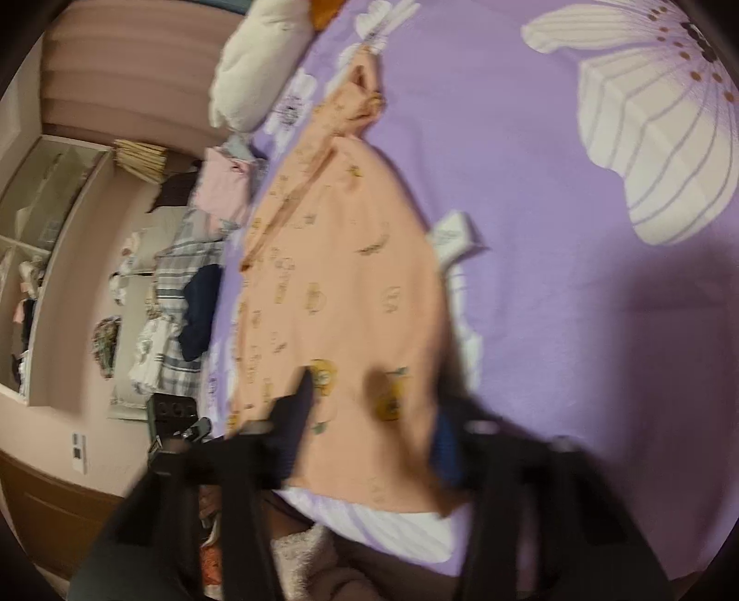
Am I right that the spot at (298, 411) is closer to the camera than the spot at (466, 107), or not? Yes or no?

Yes.

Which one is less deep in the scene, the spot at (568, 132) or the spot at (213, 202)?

The spot at (568, 132).

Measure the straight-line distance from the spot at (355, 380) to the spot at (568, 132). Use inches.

5.8 in.

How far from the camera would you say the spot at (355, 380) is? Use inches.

5.5 in.

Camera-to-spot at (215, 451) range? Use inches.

2.6 in.

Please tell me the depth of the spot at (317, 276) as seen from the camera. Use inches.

8.1 in.

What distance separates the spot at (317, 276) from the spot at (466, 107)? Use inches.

6.0 in.

